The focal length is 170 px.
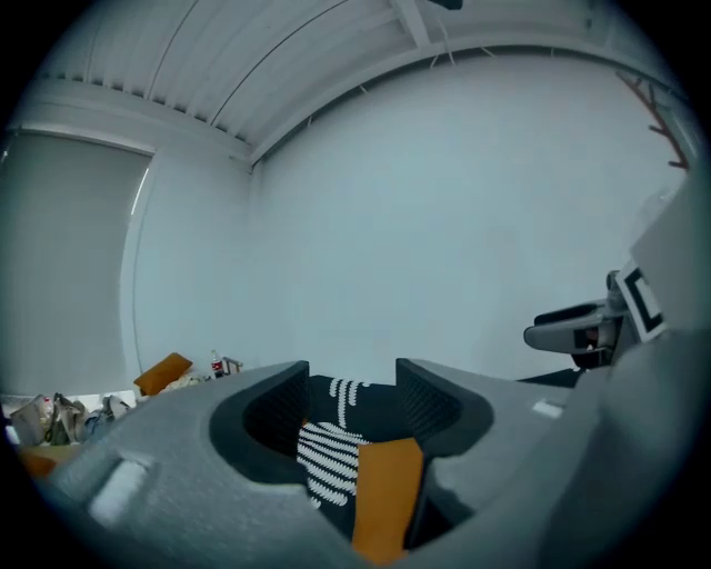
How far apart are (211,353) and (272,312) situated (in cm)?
58.3

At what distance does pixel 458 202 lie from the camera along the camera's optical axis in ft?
2.197

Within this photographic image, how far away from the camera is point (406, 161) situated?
0.797 m

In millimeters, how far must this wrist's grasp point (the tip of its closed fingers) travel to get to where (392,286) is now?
726

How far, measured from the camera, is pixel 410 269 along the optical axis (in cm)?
77.5

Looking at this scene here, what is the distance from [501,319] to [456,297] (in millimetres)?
225

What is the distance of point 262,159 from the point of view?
1.502 metres

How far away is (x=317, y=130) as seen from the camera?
116.9 centimetres

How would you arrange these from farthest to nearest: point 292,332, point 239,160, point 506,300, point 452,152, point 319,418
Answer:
point 239,160 > point 292,332 > point 319,418 > point 452,152 > point 506,300

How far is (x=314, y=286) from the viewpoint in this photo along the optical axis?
1.048m

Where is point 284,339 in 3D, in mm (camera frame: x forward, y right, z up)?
(1160, -516, -436)

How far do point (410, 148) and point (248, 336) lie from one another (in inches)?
71.36

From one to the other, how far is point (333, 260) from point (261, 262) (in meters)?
0.780

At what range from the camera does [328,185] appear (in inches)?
41.46

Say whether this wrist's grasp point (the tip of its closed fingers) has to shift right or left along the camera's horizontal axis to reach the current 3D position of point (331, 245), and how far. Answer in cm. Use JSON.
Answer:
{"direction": "left", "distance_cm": 14.6}

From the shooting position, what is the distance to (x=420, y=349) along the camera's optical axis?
0.729 metres

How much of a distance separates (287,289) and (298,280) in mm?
130

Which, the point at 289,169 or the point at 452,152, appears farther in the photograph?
the point at 289,169

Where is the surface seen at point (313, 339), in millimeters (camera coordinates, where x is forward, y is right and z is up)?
(1036, -261, -379)

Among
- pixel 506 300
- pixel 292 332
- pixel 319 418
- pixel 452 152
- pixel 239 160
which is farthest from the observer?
pixel 239 160

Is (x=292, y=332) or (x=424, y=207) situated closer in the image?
(x=424, y=207)

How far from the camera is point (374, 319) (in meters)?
0.849

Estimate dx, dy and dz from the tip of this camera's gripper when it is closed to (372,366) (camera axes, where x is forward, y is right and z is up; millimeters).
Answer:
(731, 92, -405)

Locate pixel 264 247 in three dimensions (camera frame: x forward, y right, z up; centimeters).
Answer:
(134.7, -77.8, 29.7)

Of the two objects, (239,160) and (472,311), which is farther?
(239,160)

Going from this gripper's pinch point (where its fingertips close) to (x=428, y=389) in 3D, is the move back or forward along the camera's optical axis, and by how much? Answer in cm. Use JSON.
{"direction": "back", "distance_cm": 3.3}

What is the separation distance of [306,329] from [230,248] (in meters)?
0.996
